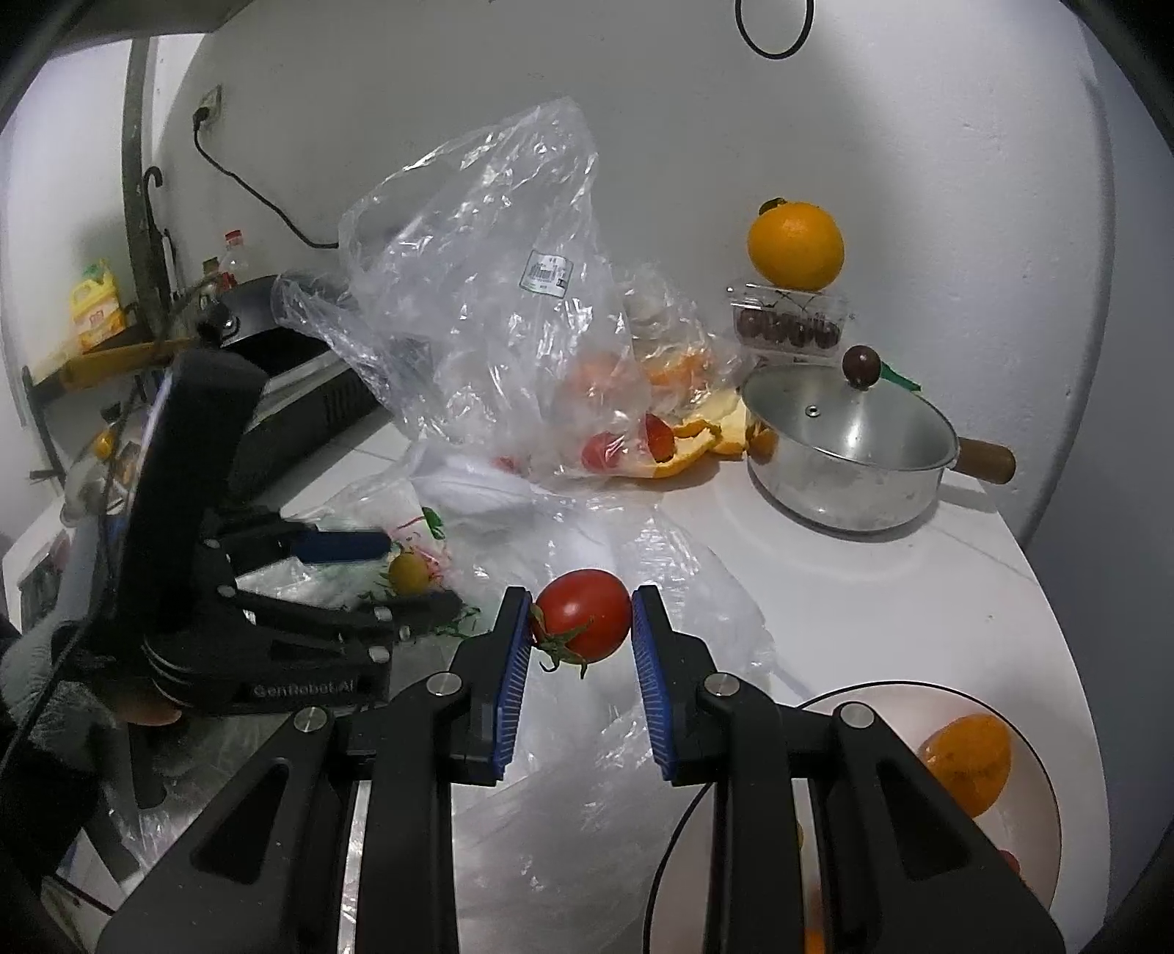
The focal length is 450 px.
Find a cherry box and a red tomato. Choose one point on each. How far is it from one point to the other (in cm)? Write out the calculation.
Cherry box: at (789, 323), depth: about 38.7 cm
Red tomato: at (584, 615), depth: about 10.9 cm
Difference in the image plane: about 27.5 cm
Depth difference = 38.7 - 10.9 = 27.8 cm
Straight-line distance = sqrt(difference in the image plane^2 + depth difference^2) = sqrt(27.5^2 + 27.8^2) = 39.1 cm
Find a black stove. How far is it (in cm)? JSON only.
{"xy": [294, 397], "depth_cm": 32.2}
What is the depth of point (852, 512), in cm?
24.3
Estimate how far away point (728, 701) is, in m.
0.071
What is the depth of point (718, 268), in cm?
47.5
